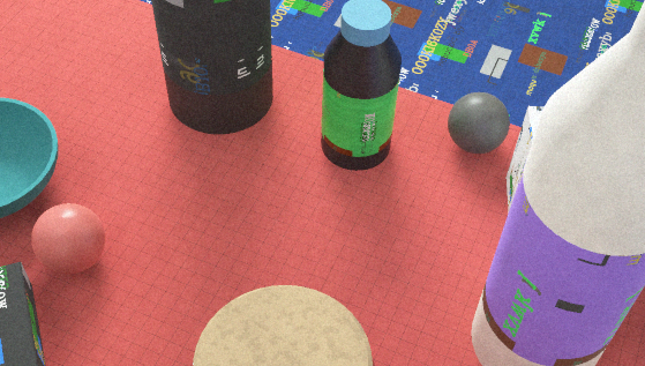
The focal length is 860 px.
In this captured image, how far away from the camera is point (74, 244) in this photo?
0.508 meters

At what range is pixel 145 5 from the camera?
0.692 m

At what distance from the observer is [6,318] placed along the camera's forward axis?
484 millimetres

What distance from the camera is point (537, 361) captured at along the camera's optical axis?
46.0 centimetres

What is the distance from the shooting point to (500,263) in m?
0.442

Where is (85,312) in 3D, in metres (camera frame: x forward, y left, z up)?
(0.520, 0.142, -0.078)

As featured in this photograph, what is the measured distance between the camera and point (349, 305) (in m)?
0.527

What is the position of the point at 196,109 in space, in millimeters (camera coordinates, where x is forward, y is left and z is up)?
(592, 86, 51)

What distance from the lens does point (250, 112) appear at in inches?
23.78

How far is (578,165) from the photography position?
349mm

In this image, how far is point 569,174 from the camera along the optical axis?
353 mm

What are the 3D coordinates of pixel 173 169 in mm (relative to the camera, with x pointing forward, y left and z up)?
(590, 102, 9)
